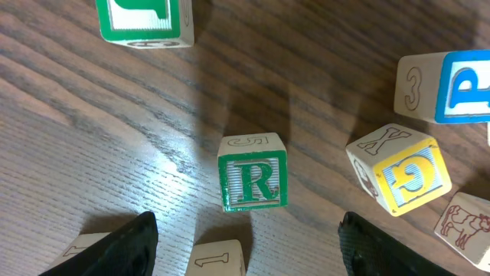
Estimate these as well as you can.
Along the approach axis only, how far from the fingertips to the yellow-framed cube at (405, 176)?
2.2 centimeters

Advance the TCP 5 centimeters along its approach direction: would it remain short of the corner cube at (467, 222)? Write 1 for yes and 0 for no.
0

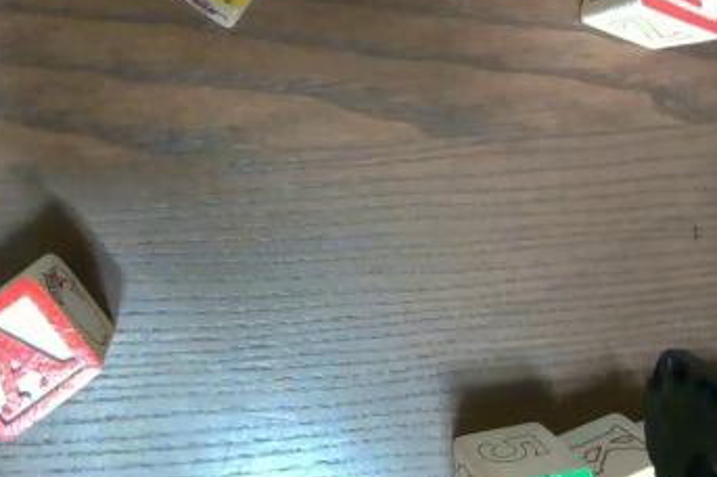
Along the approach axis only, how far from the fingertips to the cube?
5.3 centimeters

